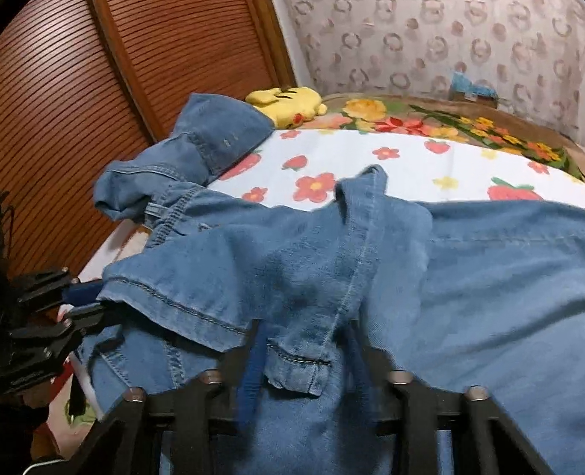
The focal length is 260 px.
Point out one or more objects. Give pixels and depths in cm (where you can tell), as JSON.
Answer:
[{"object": "yellow plush toy", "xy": [290, 101], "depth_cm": 107.5}, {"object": "hem", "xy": [299, 362]}]

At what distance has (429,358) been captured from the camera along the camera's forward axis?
0.131 metres

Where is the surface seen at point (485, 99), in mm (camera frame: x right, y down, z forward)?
(1230, -947, 1259)

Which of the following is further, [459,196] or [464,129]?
[464,129]

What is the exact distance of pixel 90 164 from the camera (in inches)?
26.44

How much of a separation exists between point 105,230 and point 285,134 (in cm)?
71.8

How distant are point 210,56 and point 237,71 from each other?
16.5 centimetres

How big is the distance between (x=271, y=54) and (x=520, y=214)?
53.90 inches

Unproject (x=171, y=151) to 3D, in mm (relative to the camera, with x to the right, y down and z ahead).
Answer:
(-176, -128, 355)

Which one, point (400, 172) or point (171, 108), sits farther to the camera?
point (171, 108)

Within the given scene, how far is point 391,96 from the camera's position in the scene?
1234 mm

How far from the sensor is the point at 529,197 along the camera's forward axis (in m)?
0.212

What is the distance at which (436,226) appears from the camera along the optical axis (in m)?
0.203

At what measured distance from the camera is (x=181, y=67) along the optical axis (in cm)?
81.6

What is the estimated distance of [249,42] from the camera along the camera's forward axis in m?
1.031

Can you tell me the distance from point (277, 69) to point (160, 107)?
70.1cm

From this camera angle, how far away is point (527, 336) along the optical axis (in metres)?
0.117

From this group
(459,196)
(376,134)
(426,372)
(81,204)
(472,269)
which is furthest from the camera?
(81,204)
